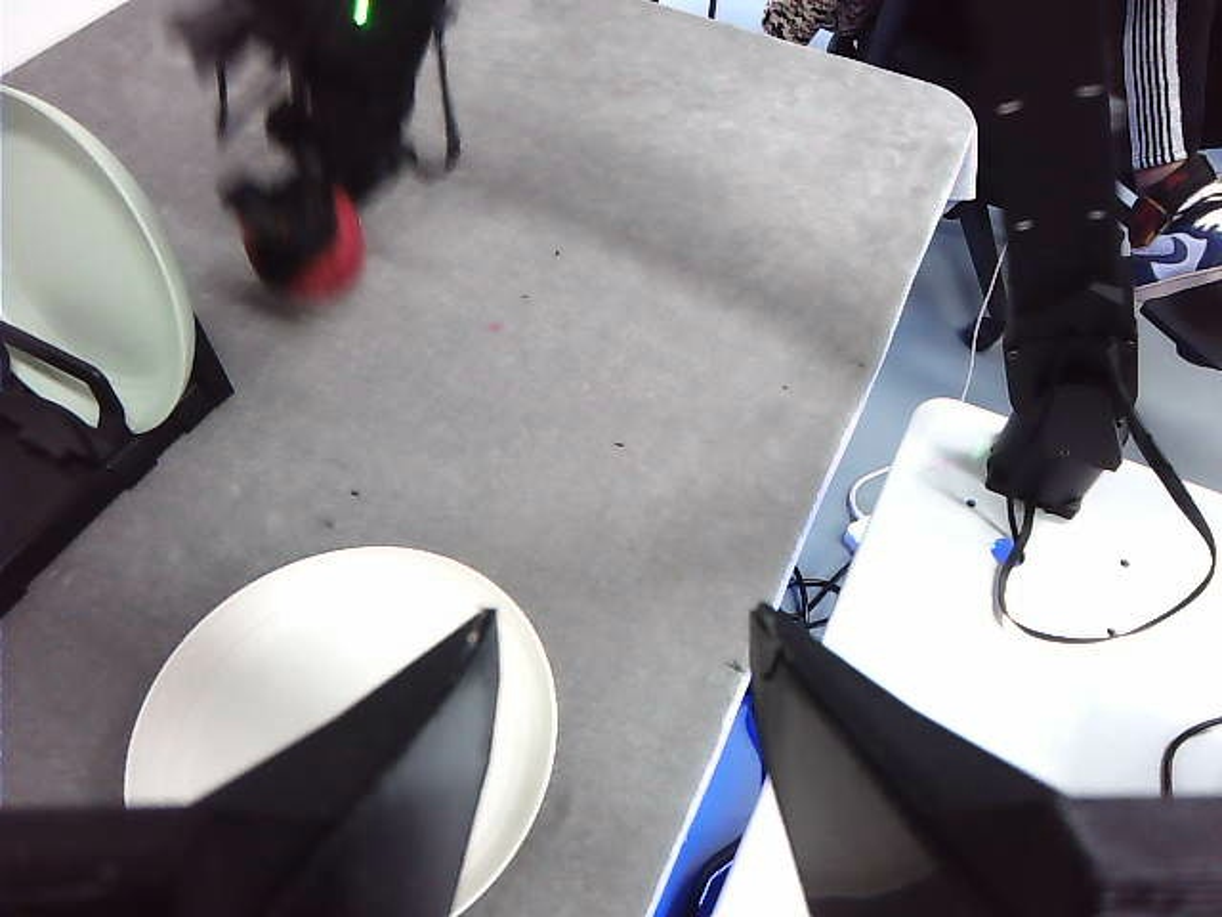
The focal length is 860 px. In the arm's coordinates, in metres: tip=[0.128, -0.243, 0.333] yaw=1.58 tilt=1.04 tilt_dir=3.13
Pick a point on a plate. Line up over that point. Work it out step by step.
Plate: at (298, 644)
Where the gripper would land: below the image
Gap right in the image ≈ -0.164 m
Gap up in the image ≈ 0.154 m
Image right, in the arm's axes = (cos(yaw), sin(yaw)) = (cos(1.58), sin(1.58)) = (-0.009, 1.000)
Image up, in the arm's axes = (-sin(yaw), cos(yaw)) = (-1.000, -0.009)
Move = gap right × image right + gap up × image up = -0.164 × (-0.009, 1.000) + 0.154 × (-1.000, -0.009) = (-0.153, -0.165) m
Target = tip + move = (0.128, -0.243) + (-0.153, -0.165) = (-0.025, -0.408) m
Length of the move = √((-0.153)² + (-0.165)²) = 0.225 m
Lined up to begin with (within 0.02 m)? 0.225 ≥ 0.02, so no
